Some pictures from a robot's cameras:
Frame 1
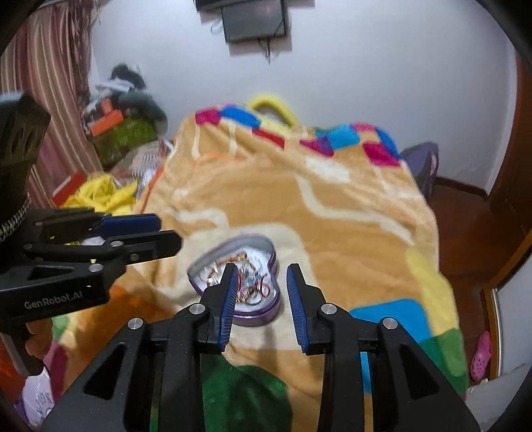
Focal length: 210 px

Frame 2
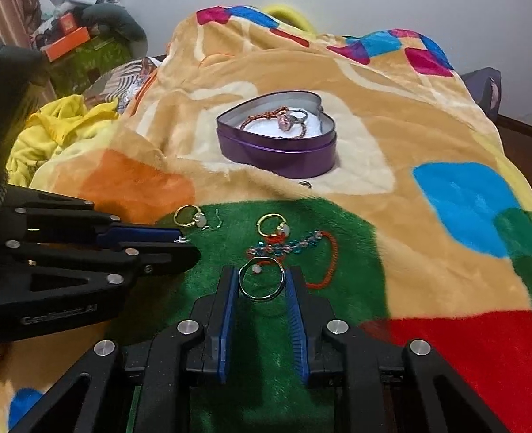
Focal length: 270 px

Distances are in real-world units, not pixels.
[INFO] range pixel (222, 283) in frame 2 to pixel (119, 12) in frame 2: 1852 mm.
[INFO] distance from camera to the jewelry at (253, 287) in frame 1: 202 mm.
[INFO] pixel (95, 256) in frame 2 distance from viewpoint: 106 mm.
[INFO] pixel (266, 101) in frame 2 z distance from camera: 250 mm.
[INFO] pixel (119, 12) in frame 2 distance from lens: 1141 mm.
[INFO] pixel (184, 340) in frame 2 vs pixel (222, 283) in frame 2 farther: Pixel (222, 283) in frame 2.
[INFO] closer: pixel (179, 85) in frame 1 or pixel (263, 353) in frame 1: Pixel (263, 353) in frame 1.
